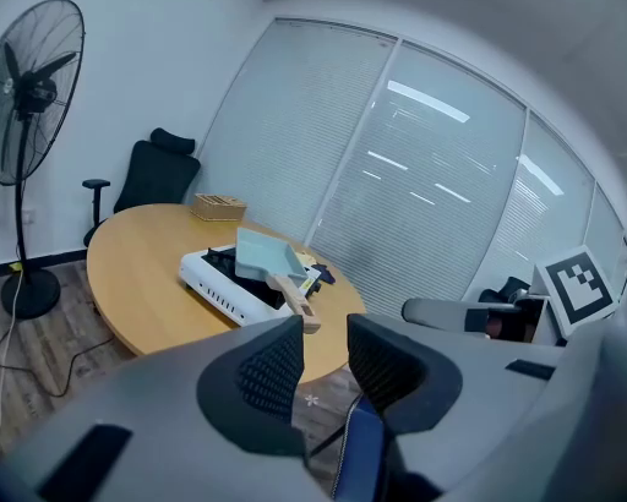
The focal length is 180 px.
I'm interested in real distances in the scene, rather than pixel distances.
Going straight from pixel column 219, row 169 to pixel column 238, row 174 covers 0.173 metres.
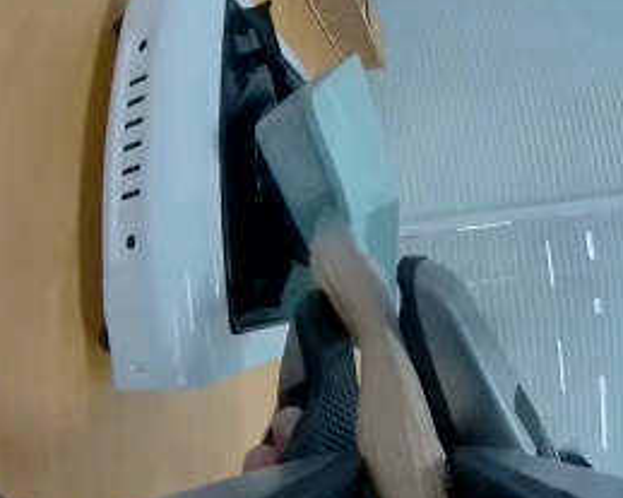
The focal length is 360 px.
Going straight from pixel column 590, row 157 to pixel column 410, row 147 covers 0.485 metres.
